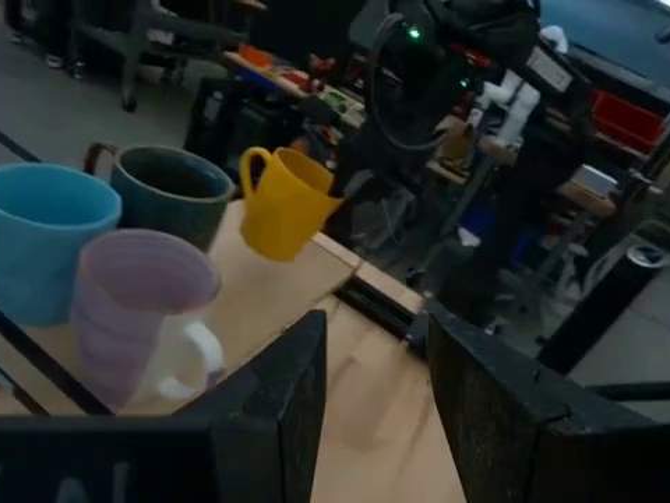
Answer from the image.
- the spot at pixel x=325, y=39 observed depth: 345 centimeters
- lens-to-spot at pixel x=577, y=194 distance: 235 centimeters
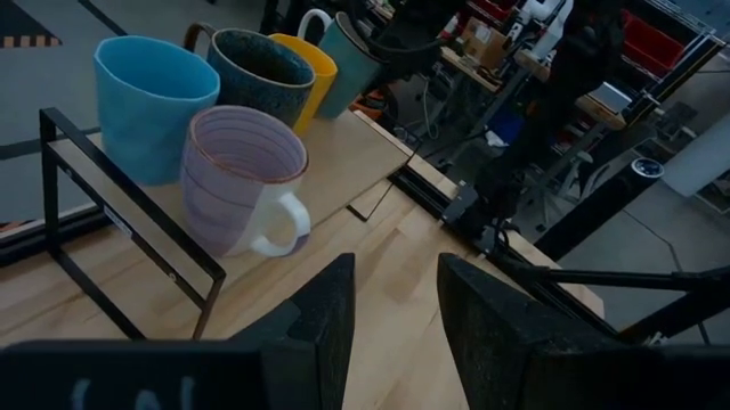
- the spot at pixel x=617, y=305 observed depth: 255 centimeters
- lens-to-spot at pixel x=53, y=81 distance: 169 centimeters
